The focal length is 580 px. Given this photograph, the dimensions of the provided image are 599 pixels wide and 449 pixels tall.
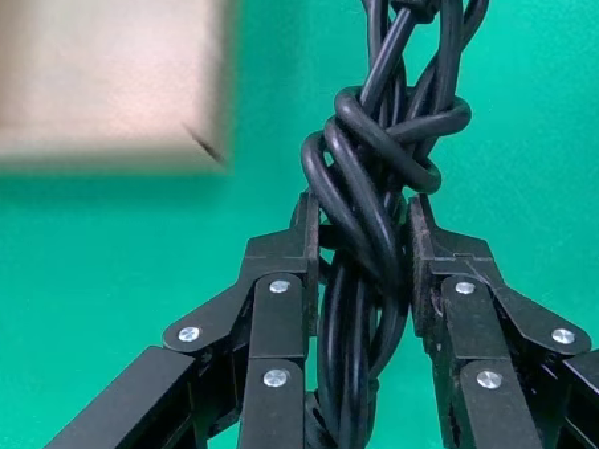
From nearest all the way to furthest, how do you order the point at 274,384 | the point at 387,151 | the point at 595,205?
1. the point at 274,384
2. the point at 387,151
3. the point at 595,205

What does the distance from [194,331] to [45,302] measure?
0.899 feet

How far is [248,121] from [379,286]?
0.222m

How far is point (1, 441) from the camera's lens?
13.21 inches

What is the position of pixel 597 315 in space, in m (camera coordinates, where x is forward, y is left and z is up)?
(0.294, -0.156, -0.048)

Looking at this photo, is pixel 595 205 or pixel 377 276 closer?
pixel 377 276

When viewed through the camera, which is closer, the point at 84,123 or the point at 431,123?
the point at 431,123

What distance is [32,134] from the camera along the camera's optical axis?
1.270ft

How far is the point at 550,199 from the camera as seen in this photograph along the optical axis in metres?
0.309

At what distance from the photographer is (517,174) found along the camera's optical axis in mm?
315

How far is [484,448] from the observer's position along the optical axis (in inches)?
3.21

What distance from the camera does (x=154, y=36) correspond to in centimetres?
37.8

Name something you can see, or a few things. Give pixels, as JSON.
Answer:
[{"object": "power cord", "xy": [382, 151]}]

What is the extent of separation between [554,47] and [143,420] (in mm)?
317

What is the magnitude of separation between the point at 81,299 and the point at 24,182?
85 millimetres

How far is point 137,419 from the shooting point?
0.089m

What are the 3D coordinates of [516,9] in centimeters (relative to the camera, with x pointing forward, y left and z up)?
(32.9, -12.8, 12.7)

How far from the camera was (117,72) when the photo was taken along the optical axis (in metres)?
0.380
